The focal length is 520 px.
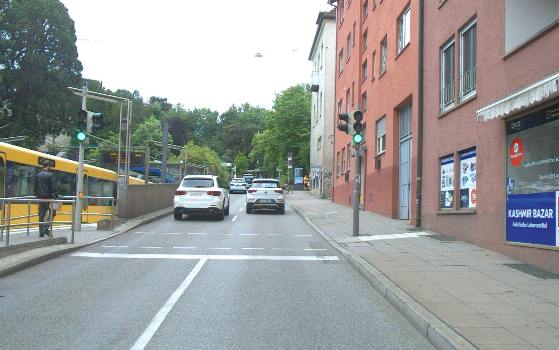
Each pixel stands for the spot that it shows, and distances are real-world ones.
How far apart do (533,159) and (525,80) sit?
4.82 ft

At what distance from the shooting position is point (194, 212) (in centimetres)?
1833

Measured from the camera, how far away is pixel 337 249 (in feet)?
37.5

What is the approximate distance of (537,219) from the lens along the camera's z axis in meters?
8.60

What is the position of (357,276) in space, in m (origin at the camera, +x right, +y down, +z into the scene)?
(1.24, 1.54, 8.27)

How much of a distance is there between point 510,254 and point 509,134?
2093 millimetres

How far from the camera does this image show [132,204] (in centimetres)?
1715

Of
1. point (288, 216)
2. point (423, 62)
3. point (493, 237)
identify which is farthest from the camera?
point (288, 216)

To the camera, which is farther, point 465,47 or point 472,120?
point 465,47

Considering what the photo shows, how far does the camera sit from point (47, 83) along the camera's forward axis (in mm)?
55320

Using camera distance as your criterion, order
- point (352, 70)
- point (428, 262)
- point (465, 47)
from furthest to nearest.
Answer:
point (352, 70) → point (465, 47) → point (428, 262)

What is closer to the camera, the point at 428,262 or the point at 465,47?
the point at 428,262

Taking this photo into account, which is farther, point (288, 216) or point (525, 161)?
point (288, 216)

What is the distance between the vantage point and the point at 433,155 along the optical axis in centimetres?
1379

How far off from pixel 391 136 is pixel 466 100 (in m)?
6.84

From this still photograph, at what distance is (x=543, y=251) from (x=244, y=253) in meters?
5.49

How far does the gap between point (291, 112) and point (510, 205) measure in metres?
51.8

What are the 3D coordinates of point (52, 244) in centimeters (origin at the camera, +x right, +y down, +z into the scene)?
(-468, 138, 1069)

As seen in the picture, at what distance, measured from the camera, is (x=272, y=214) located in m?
23.2

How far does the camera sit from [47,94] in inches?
2118

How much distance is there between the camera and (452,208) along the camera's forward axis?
495 inches

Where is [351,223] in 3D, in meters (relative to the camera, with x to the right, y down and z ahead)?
(2.33, 1.49, 16.78)

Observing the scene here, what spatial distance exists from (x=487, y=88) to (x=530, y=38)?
5.71ft
